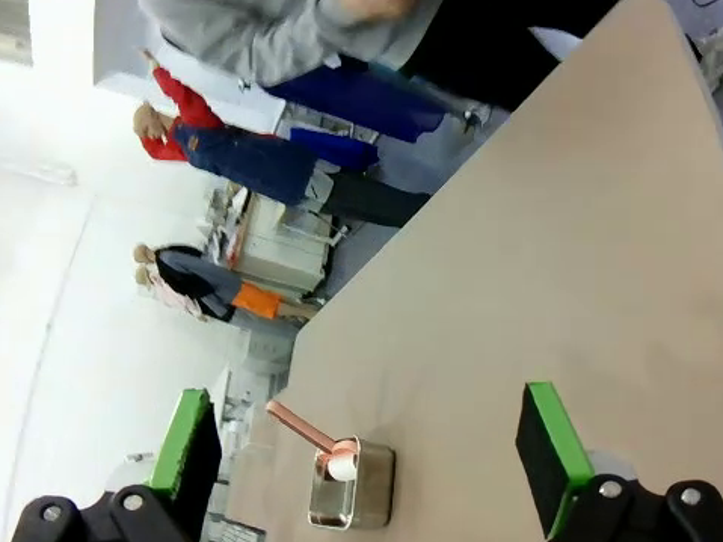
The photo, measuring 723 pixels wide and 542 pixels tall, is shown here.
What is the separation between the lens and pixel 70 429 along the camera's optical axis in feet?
15.267

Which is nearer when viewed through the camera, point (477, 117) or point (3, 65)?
point (477, 117)

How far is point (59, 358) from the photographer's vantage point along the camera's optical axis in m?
4.860

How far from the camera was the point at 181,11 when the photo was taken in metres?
0.888

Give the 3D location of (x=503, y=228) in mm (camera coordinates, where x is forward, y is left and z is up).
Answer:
(602, -159, 47)

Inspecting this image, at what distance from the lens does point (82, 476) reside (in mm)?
4534

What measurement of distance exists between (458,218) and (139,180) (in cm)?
556.8

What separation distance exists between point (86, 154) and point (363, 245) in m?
3.253

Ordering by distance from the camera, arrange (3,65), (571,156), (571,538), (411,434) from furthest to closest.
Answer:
(3,65) → (411,434) → (571,156) → (571,538)

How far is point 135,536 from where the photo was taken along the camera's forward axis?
8.3 cm

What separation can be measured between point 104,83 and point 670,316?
4.972 meters

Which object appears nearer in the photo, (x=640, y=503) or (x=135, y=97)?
(x=640, y=503)

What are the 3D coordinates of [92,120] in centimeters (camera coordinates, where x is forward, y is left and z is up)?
(472.1, 260.1, 143.3)

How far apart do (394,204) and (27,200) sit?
462.2 cm

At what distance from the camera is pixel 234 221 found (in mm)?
4867

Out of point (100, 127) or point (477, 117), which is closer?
point (477, 117)

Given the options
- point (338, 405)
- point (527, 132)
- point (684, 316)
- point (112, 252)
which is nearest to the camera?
point (684, 316)

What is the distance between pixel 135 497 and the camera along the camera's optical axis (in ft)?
0.301

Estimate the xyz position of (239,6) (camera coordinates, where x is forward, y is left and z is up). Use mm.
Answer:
(905, 226, 479)

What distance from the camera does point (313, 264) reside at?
4.815m

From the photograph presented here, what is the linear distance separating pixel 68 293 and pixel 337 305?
4996 mm

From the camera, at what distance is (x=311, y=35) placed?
880 millimetres

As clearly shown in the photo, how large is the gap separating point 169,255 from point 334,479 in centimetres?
391.4
